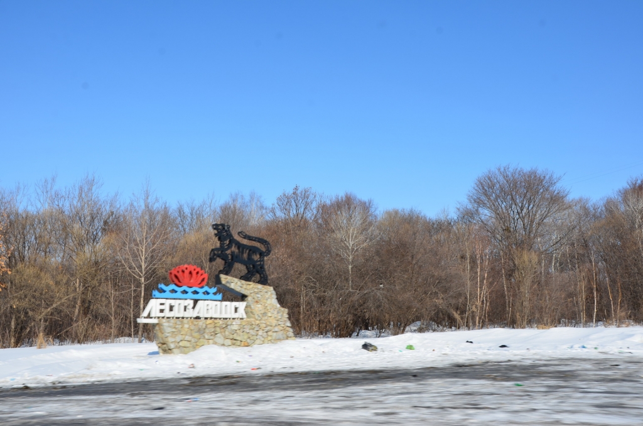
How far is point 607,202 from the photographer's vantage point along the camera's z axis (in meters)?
45.3

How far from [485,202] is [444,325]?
41.8 ft

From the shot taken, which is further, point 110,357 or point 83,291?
point 83,291

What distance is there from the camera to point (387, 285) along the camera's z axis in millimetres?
31516

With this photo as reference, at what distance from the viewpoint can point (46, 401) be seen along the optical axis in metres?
8.54

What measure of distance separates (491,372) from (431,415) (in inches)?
206

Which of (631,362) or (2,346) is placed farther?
(2,346)

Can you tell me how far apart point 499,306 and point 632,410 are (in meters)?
31.6

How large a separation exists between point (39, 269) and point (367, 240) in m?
20.3

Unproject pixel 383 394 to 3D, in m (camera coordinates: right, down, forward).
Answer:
(0.93, 2.74, 8.01)

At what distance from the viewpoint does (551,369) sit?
35.9 ft

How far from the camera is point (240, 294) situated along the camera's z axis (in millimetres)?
20047

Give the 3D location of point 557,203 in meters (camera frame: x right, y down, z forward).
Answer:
(17.97, -0.74, 40.28)

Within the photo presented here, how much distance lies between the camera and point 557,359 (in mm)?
13539

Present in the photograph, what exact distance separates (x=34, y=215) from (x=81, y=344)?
42.6 ft

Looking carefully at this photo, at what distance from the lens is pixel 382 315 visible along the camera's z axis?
31.7 meters

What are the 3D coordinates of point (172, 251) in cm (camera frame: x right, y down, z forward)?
(-985, 252, 3512)

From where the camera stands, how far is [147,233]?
33.3 meters

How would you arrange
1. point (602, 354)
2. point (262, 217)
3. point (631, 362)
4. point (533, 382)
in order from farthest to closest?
point (262, 217) → point (602, 354) → point (631, 362) → point (533, 382)

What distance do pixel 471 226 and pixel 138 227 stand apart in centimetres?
2306

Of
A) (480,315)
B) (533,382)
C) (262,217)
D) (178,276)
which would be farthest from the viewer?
(262,217)

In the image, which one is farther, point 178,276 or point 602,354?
point 178,276

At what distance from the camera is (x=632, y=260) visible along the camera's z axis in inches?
1430
